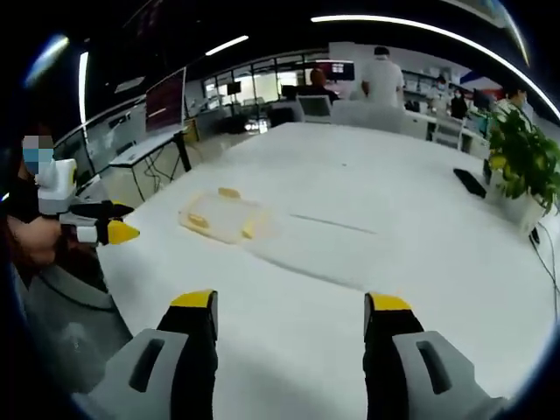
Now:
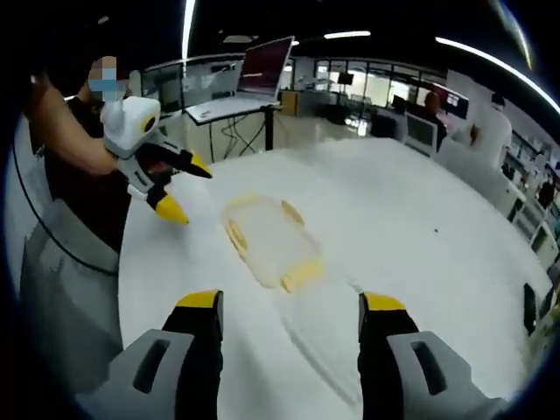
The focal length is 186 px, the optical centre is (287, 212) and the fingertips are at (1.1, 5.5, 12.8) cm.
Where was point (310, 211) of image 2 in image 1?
[242, 189]
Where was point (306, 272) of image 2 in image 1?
[258, 223]
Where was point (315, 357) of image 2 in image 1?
[293, 266]
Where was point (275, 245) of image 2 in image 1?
[227, 217]
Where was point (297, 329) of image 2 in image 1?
[270, 255]
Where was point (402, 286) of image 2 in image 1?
[339, 208]
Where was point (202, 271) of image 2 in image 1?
[182, 261]
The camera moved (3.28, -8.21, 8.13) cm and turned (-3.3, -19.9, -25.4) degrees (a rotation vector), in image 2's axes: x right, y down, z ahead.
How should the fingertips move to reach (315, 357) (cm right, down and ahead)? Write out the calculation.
Same point in image 1: (293, 266)
Lens distortion: too large to triangulate
Depth ≈ 15.5 cm
Right of the camera ≈ 3.0 cm
Down from the camera ≈ 15.7 cm
Offset = (right, down, depth) - fingertips = (3.0, 15.7, 15.5) - (1.1, 5.5, 12.8) = (1.9, 10.2, 2.7) cm
If I closed now, would that point be between the fingertips? no
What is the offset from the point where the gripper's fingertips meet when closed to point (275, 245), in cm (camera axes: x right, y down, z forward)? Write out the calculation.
Same point in image 1: (227, 217)
Lens distortion: small
Without the rotation = (227, 217) rotated by (3.3, 19.9, 25.4) degrees = (297, 195)
Shift in y = 195 - 245 = -50 px
Pixels from centre = 195 - 212 = -17 px
Depth = (focal length * move down - pixels from centre * move ahead) / shift = (186 * (-8.21) - (-17) * 8.13) / (-50) = (-1527.06 - (-138.21)) / (-50) = -1388.85 / (-50) = 27.8 cm
Right of the camera = (x - centre x) * depth / focal length = (275 - 287) * 27.8 / 186 = -1.8 cm
Down from the camera = (y - centre y) * depth / focal length = (245 - 212) * 27.8 / 186 = 4.9 cm
Offset = (right, down, depth) - fingertips = (-1.8, 4.9, 27.8) - (1.1, 5.5, 12.8) = (-2.9, -0.6, 15.0) cm
If I closed now, would that point be between the fingertips? no
